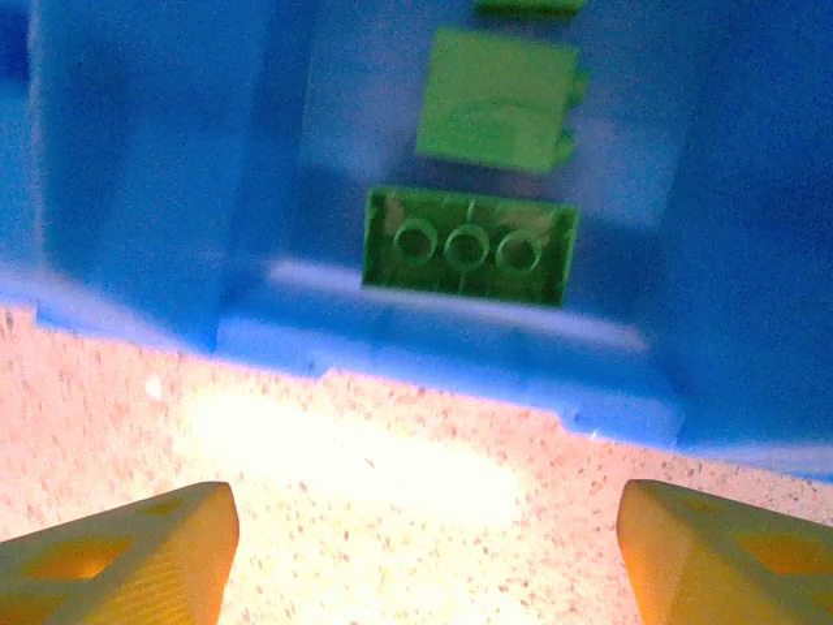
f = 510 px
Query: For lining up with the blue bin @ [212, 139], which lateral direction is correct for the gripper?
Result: left
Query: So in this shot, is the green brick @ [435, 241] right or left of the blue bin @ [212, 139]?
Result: right
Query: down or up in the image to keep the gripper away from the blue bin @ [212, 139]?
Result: down
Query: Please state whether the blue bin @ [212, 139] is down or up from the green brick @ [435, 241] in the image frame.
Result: up
